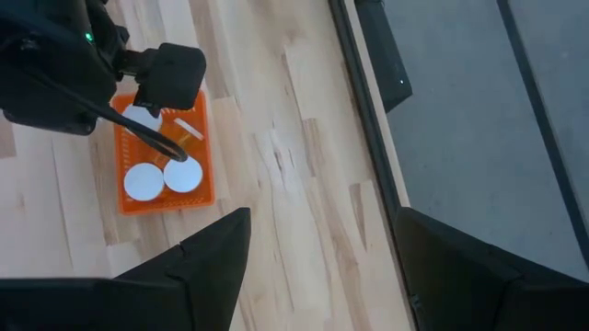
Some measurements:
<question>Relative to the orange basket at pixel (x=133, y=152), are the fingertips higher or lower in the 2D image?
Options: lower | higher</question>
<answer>lower</answer>
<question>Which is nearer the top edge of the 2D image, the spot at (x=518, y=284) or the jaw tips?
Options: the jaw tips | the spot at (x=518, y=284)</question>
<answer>the jaw tips</answer>
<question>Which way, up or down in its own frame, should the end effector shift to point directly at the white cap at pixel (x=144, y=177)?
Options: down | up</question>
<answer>down</answer>
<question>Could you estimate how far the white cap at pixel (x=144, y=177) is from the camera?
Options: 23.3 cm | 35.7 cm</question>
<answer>35.7 cm</answer>
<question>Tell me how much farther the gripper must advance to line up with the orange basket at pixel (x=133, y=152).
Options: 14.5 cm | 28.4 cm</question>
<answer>28.4 cm</answer>
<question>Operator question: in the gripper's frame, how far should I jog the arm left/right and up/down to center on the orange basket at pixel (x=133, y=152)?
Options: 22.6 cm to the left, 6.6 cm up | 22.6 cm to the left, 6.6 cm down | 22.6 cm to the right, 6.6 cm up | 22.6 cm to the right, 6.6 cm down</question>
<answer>22.6 cm to the left, 6.6 cm down</answer>
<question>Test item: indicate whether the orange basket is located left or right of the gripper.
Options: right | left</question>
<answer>left</answer>
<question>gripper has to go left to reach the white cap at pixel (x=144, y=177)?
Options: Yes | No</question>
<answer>Yes</answer>
